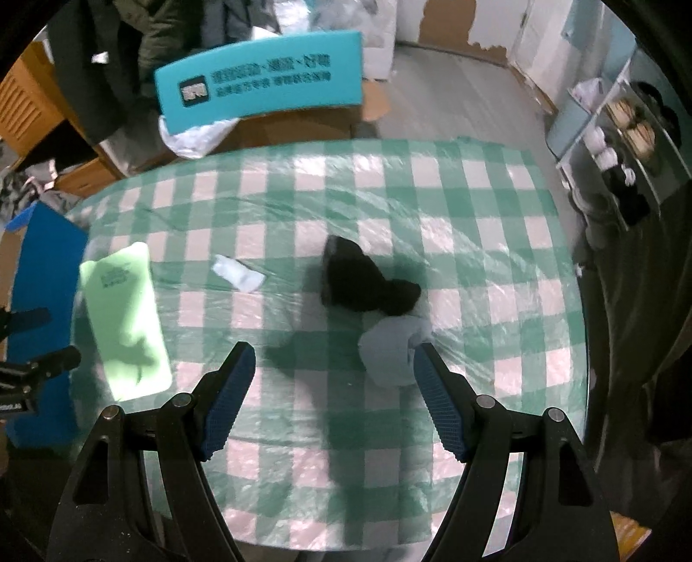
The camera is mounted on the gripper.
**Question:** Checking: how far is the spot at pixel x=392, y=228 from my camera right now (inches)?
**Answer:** about 9.7 in

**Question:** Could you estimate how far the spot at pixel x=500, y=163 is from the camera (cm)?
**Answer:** about 24.4 cm

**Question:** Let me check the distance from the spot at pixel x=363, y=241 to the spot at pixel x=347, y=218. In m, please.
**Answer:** about 0.028 m

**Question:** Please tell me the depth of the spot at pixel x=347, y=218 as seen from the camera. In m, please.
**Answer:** about 0.251 m

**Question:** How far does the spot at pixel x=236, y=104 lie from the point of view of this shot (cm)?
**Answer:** about 34.8 cm

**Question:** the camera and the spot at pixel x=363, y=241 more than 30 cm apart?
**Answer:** no

